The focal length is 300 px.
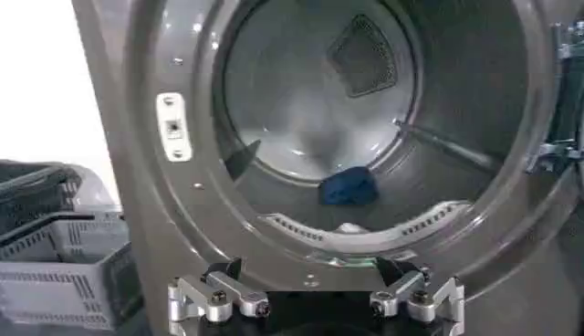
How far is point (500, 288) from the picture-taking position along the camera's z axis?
8.71 inches

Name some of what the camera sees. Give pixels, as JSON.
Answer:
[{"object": "blue cloth", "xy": [348, 186]}]
